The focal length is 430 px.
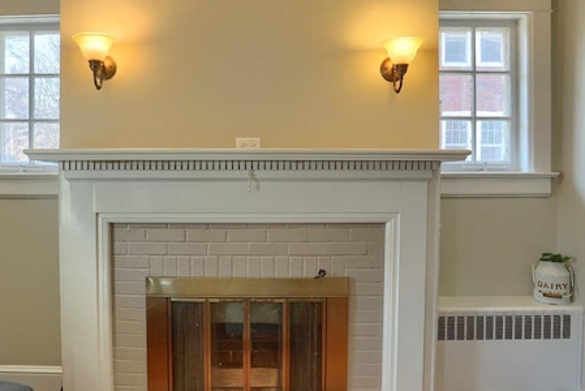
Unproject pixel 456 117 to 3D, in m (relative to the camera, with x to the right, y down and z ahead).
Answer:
(0.87, -0.42, 2.38)

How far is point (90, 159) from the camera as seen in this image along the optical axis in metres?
1.71

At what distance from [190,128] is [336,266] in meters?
0.90

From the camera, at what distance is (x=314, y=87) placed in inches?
76.5

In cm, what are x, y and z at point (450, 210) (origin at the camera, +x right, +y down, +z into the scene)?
(82, 8, 234)

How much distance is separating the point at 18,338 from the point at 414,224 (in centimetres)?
210

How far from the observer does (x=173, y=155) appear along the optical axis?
170 centimetres

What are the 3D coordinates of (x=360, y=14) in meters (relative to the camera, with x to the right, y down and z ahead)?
(0.30, -0.81, 1.96)

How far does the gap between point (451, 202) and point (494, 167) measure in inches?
12.8

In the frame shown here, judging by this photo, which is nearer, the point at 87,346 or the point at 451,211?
the point at 87,346

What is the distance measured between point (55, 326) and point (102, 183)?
958 mm

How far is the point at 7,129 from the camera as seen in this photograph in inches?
87.0

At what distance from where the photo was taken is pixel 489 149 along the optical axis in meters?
2.42

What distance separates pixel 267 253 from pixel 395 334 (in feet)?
2.17

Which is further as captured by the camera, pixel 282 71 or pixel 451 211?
pixel 451 211

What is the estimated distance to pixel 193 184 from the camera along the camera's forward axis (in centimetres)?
180

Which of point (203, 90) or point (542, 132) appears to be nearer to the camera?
point (203, 90)

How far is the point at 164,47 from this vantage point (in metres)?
1.90

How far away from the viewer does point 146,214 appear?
179 cm

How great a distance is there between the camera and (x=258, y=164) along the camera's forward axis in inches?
70.7

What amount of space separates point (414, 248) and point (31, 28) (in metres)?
2.26
